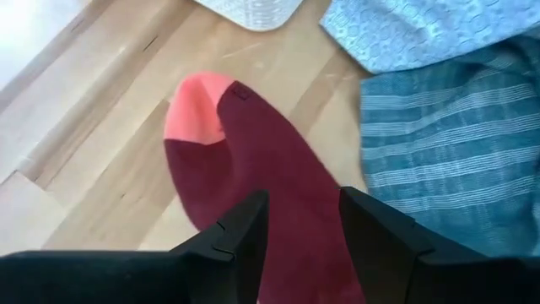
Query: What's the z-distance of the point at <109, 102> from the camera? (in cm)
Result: 18.4 centimeters.
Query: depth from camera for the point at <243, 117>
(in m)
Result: 0.171 meters.
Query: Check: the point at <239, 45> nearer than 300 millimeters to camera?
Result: Yes.
